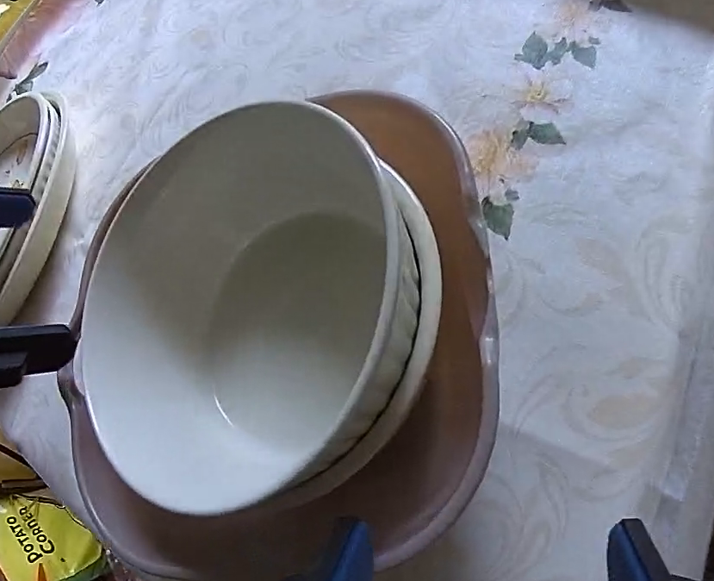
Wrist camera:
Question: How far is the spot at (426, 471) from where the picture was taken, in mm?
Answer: 117 mm

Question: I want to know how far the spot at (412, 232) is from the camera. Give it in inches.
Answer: 4.9 in

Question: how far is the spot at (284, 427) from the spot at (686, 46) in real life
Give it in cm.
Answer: 23.7 cm

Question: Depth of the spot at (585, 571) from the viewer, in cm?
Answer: 14.5 cm

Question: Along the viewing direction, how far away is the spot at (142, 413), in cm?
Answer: 15.2 cm

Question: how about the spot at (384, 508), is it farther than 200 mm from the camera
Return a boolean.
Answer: false

